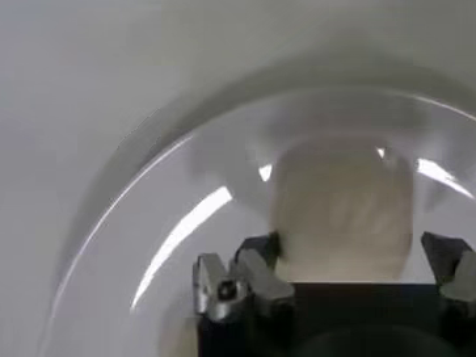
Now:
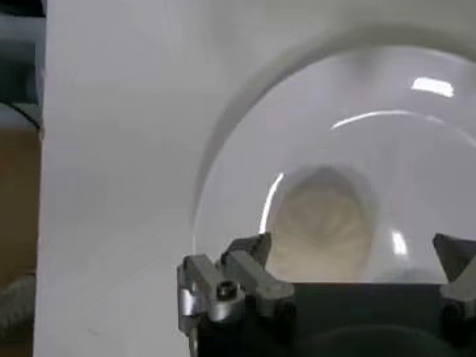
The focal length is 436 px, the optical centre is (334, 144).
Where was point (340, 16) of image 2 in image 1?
[253, 42]
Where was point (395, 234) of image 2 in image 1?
hidden
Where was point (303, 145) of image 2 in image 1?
[210, 235]
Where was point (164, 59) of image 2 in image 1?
out of view
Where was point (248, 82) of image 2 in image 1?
[123, 148]
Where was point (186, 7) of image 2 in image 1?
[19, 42]
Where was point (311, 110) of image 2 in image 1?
[216, 187]
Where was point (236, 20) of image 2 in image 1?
[98, 57]
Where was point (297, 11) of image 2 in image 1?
[188, 38]
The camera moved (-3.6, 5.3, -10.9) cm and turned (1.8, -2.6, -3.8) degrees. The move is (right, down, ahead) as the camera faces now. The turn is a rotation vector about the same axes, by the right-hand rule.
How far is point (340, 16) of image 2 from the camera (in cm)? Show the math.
Same point in image 1: (253, 42)
Lens distortion: small
Corrected for the turn = (253, 42) rotated by (-1.8, 2.6, 3.8) degrees = (280, 53)
Shift in x = 280 - 340 = -60 px
Pixels from centre = 280 - 334 = -54 px
Depth = (focal length * move right - pixels from centre * move ahead) / shift = (436 * (-3.6) - (-54) * (-10.9)) / (-60) = (-1569.6 - 588.6) / (-60) = -2158.2 / (-60) = 36.0 cm
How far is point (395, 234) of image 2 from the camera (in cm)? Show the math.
Same point in image 1: hidden, so can't triangulate
Depth: about 35.6 cm
